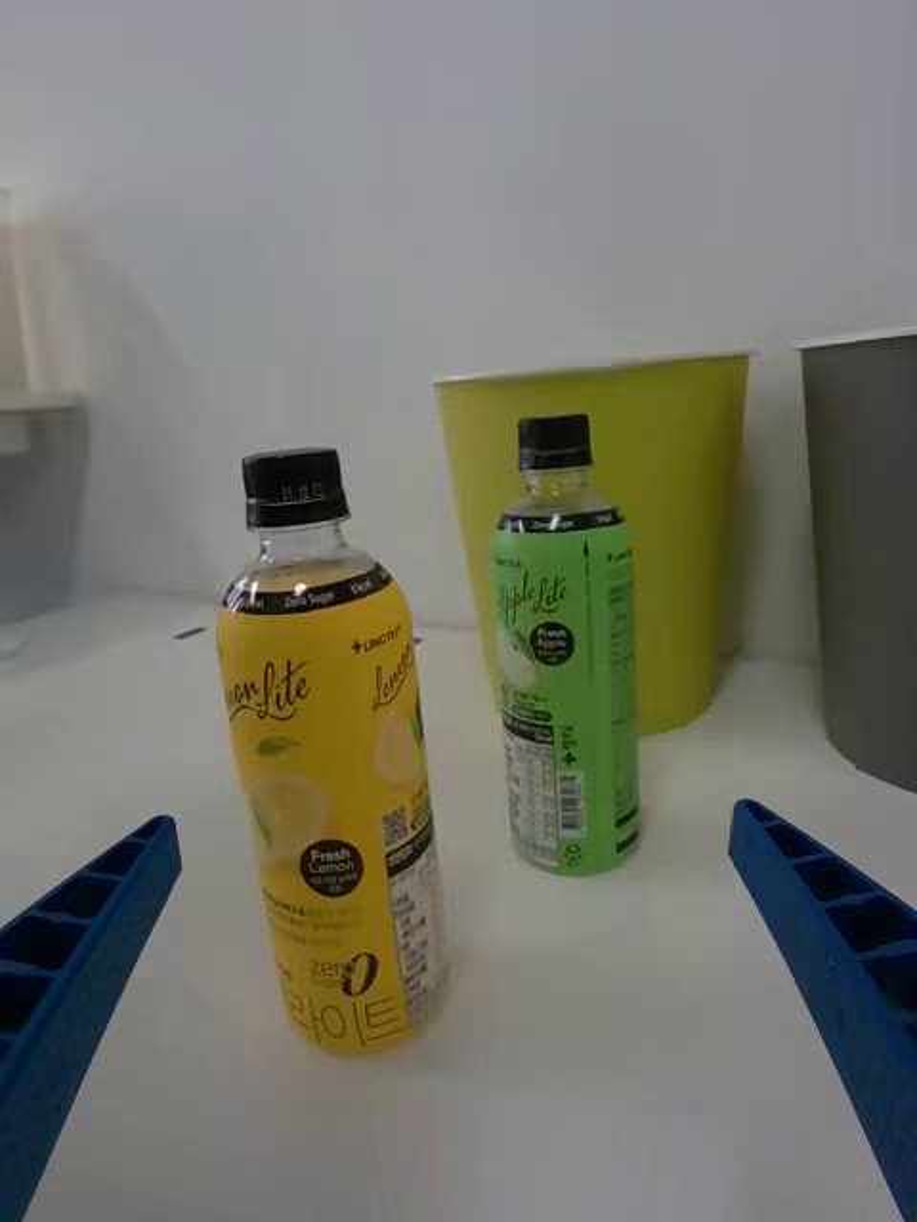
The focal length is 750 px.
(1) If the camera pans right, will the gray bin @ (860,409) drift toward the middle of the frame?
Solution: yes
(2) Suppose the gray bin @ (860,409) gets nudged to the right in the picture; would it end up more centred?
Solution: no
